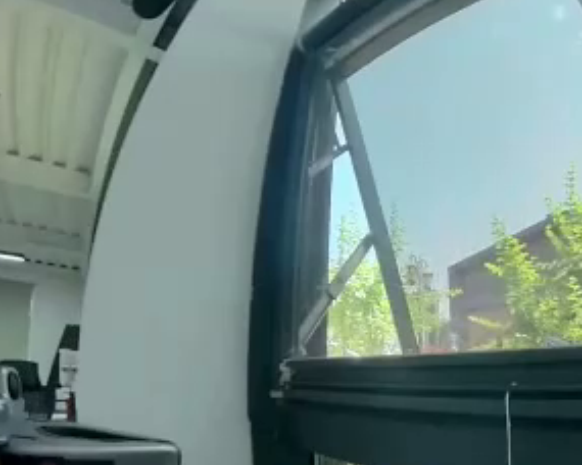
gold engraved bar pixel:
not in frame
depth at the spot at x=397, y=366:
0.29 m
direct distance the spot at x=366, y=419–the spot at x=184, y=323:
0.28 m
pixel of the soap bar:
not in view
pixel of the bar:
x=570, y=400
